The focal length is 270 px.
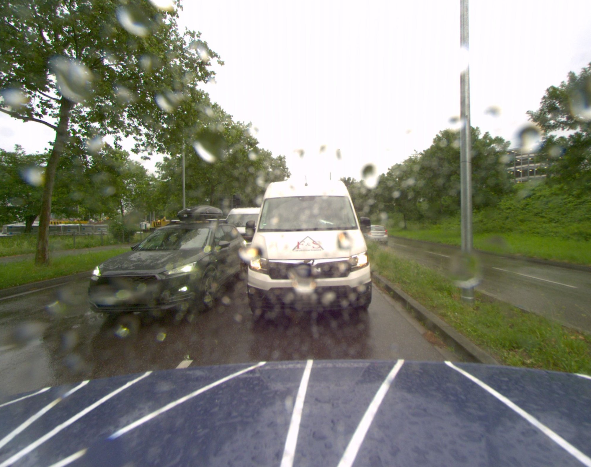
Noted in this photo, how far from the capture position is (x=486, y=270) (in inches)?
379

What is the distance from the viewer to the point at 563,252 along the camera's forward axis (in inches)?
476

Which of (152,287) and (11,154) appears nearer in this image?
(152,287)

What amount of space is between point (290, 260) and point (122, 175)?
12950 mm

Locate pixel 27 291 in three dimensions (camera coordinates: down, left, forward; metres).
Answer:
(1.51, 7.00, 7.53)

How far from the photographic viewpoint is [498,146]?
20443mm

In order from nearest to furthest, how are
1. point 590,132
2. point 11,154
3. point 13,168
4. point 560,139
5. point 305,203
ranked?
1. point 305,203
2. point 590,132
3. point 560,139
4. point 11,154
5. point 13,168

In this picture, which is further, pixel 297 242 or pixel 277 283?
pixel 297 242

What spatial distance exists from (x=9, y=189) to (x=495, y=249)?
35.5 meters

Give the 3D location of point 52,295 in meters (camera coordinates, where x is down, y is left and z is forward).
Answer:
(1.82, 7.17, 8.45)

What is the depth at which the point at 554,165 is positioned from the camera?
37.9ft

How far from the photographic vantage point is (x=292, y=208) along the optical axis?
526 cm

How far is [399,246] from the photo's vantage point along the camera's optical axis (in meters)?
19.2

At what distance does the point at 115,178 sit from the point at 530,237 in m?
25.5

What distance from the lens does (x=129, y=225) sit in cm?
2653

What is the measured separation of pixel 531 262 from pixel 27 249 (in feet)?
89.4

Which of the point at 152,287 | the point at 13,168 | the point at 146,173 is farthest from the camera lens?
the point at 146,173

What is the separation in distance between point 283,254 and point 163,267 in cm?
216

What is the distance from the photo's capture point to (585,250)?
40.3 feet

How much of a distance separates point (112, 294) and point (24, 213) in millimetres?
27439

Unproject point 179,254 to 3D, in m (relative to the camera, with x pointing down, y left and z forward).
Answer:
(0.42, 2.33, 5.61)

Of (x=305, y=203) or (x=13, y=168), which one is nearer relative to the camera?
(x=305, y=203)

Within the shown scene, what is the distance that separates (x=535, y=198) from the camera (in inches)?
997
